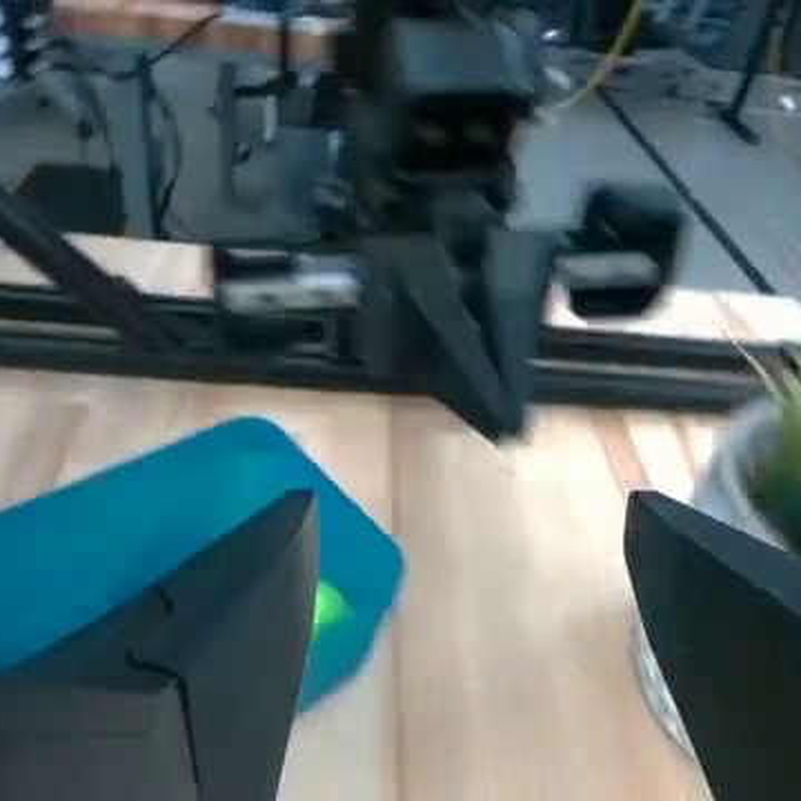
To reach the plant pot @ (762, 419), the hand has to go right.
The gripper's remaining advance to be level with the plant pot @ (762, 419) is 18.4 cm.
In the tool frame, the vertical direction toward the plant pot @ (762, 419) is down.
